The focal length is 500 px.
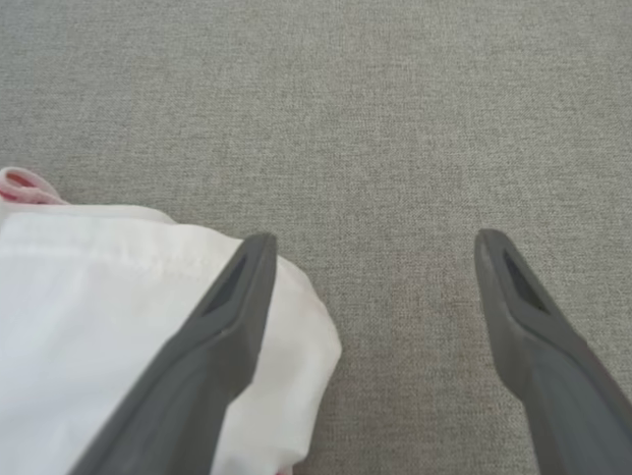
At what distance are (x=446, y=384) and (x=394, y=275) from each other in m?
0.040

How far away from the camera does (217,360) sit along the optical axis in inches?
3.27

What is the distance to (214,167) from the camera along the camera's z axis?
0.654 ft

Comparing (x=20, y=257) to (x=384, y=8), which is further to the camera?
(x=384, y=8)

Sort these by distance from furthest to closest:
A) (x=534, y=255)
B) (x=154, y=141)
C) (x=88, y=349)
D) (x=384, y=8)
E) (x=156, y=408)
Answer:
(x=384, y=8) → (x=154, y=141) → (x=534, y=255) → (x=88, y=349) → (x=156, y=408)

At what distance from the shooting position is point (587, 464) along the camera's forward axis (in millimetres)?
58

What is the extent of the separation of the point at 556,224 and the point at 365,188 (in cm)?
7.2

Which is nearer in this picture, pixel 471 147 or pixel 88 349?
pixel 88 349

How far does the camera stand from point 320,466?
15.0cm

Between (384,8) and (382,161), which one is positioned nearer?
(382,161)

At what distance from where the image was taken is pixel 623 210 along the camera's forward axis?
171 millimetres

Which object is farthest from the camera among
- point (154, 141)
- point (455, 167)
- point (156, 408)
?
point (154, 141)

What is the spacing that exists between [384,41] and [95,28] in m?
0.137

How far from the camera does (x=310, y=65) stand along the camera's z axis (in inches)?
8.68

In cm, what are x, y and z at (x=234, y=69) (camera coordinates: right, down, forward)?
(-3.5, -7.3, 22.4)

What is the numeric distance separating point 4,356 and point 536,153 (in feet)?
0.598

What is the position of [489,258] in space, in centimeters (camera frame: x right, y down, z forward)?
(3.5, 0.4, 9.7)

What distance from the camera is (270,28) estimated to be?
9.30 inches

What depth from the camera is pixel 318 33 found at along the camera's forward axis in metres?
0.231

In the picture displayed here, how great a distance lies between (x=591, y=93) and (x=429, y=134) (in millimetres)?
74

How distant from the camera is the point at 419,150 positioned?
7.58 inches

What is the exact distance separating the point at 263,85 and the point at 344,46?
0.136 ft

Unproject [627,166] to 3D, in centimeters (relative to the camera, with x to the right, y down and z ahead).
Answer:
(12.1, -2.8, 17.9)
